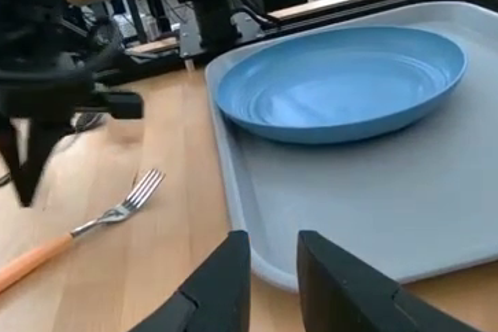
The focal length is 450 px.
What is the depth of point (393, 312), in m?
0.067
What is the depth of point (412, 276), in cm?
24.7
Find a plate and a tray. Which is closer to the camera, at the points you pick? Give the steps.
Plate: at (339, 85), depth ~ 50.0 cm
Tray: at (476, 188), depth ~ 32.1 cm
Depths: 32.1 < 50.0
Closer: tray
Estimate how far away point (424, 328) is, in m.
0.062
